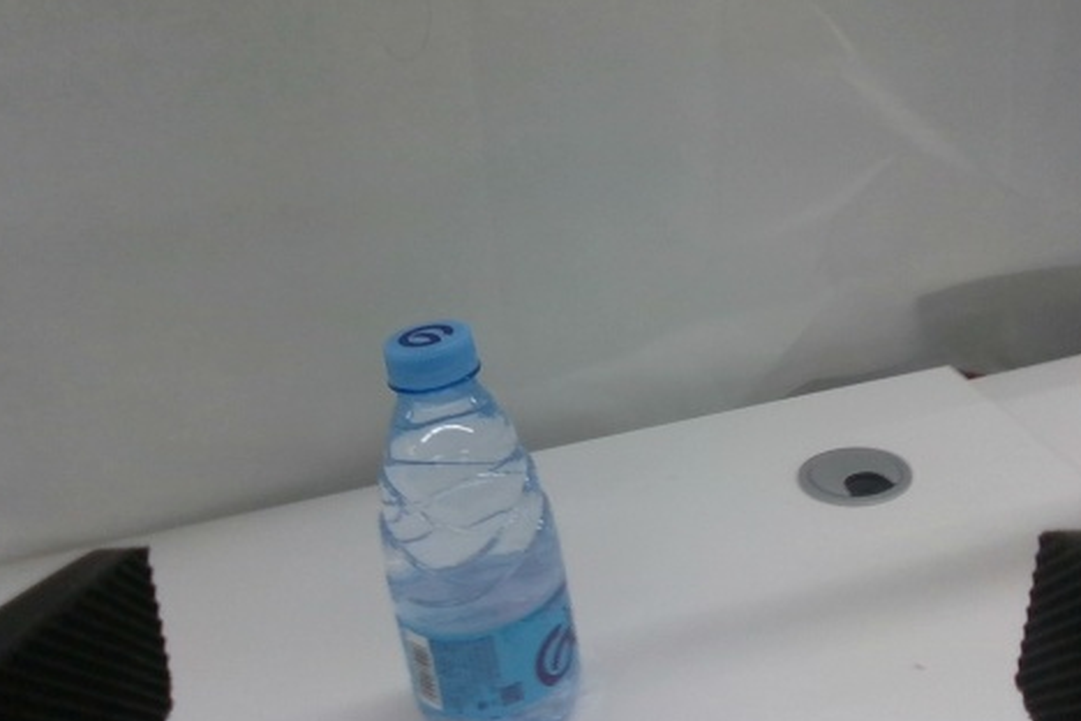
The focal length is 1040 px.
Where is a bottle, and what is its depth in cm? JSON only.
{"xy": [476, 576], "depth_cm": 37.5}
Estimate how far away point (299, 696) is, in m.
0.462
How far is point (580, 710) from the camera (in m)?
0.425
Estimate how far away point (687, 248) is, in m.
0.644
